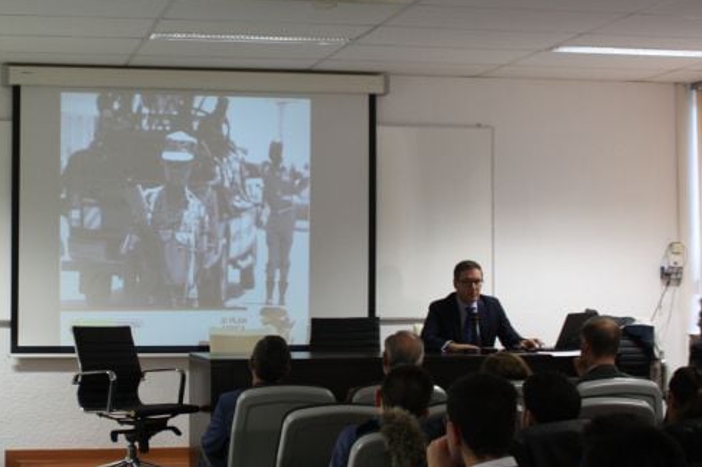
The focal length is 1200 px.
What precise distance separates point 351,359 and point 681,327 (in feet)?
12.7

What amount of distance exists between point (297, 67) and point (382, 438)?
220 inches

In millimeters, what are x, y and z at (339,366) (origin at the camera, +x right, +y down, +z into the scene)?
(-72, 783, 7068)

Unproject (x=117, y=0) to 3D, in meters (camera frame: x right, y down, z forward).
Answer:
(-1.27, -1.27, 6.44)

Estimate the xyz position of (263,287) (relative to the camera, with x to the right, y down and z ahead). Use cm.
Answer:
(-66, 41, 897)

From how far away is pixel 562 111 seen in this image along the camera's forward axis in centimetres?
976

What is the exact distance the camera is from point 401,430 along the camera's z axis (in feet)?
11.3

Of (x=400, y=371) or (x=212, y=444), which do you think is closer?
(x=400, y=371)

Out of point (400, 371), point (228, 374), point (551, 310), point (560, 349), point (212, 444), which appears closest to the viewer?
point (400, 371)

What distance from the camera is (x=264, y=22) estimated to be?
7.12 metres

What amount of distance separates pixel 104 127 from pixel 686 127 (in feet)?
15.2

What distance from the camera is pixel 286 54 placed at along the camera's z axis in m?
8.24

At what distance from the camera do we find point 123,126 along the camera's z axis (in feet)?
28.3

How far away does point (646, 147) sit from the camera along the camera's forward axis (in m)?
9.92

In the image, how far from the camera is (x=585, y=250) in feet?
32.1

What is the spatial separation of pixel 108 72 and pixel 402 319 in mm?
2909

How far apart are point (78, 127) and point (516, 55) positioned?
10.3ft

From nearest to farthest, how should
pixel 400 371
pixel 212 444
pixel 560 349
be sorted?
pixel 400 371
pixel 212 444
pixel 560 349

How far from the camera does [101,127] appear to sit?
8.59 m

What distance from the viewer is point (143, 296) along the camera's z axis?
868 cm

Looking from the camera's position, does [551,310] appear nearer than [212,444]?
No

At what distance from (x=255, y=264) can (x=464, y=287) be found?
6.28 ft
